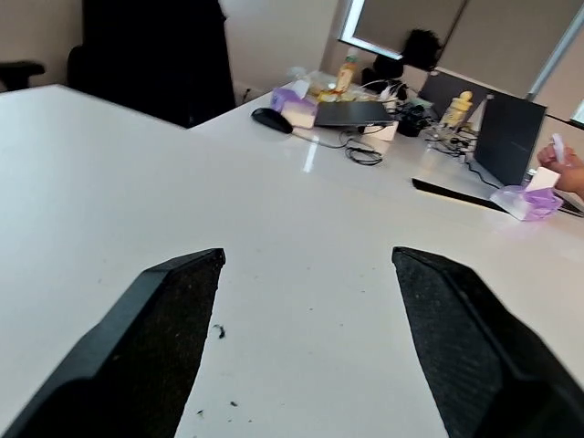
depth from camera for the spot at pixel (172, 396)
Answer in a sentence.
The depth is 2.6 inches.
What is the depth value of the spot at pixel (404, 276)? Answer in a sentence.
I'd say 3.7 inches.
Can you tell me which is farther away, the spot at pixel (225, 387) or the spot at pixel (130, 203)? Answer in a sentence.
The spot at pixel (130, 203) sits farther back.
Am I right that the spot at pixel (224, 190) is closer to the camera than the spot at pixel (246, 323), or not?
Nope.
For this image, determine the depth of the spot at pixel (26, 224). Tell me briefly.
9.6 inches, roughly.
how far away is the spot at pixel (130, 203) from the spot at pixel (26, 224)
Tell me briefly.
Just about 3.5 inches.
